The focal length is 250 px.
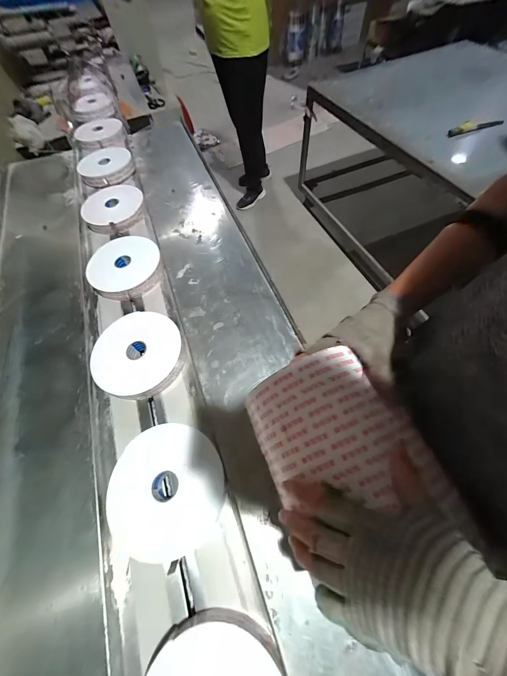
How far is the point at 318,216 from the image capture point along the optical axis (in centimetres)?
184.0

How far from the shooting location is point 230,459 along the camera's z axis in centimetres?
39.0

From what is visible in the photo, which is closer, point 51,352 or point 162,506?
point 162,506

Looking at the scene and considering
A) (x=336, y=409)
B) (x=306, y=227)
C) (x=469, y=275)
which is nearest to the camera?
(x=336, y=409)

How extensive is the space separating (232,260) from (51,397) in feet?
1.53

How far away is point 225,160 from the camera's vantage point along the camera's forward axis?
212.2cm

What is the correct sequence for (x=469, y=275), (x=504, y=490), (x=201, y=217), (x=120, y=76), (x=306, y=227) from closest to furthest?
(x=504, y=490), (x=469, y=275), (x=201, y=217), (x=120, y=76), (x=306, y=227)

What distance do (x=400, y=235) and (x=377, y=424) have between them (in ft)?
5.13

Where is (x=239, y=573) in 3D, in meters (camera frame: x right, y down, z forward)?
(-0.021, 0.339, 0.353)

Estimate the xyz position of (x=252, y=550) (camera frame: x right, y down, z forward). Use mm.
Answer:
(-1, 302, 350)

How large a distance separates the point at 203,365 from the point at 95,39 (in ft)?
5.38

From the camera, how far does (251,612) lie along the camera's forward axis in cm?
33.0

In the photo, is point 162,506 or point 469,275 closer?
point 469,275

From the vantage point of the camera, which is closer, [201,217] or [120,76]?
[201,217]

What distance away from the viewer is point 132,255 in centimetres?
61.1

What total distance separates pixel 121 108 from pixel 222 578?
4.934ft

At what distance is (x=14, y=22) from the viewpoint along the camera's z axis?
1.07 metres

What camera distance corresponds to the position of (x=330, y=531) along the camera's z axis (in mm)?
208

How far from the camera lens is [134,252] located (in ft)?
2.01

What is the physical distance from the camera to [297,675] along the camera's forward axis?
0.29m

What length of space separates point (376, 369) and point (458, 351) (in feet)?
0.25

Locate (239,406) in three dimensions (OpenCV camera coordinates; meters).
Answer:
(-0.025, 0.120, 0.429)

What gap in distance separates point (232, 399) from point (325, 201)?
76.16 inches
